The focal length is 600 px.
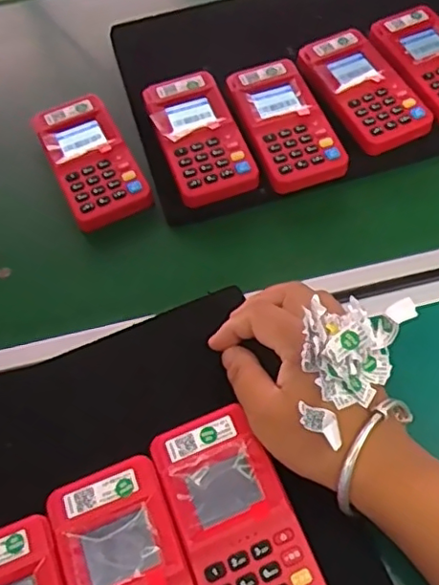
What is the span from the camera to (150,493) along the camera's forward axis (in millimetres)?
330

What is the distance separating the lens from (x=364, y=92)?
0.473 metres

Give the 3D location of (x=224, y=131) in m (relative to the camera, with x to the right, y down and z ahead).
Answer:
(0.004, -0.126, 0.460)

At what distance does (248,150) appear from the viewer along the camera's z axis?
1.482 ft

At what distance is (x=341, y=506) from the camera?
31.7cm

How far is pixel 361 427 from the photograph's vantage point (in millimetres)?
310

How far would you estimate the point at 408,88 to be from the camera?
0.472m

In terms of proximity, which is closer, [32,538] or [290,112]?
[32,538]

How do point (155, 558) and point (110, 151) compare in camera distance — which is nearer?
point (155, 558)

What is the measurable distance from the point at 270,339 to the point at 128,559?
136 millimetres

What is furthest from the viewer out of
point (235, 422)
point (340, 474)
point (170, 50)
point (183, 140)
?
point (170, 50)

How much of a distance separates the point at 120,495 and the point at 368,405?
0.143 metres

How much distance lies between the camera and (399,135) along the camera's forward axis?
0.459 meters

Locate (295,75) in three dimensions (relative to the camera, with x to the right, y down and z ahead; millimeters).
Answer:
(63, -179, 483)

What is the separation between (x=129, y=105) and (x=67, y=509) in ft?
1.064

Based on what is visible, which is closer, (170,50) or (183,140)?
(183,140)

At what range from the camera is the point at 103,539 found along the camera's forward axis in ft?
1.056

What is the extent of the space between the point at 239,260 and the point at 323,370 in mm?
185

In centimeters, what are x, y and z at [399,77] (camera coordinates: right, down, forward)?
(14.8, -17.7, 47.9)

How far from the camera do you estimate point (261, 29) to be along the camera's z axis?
55.5cm

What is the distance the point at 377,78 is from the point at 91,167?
0.794 feet

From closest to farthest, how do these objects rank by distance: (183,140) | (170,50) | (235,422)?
1. (235,422)
2. (183,140)
3. (170,50)
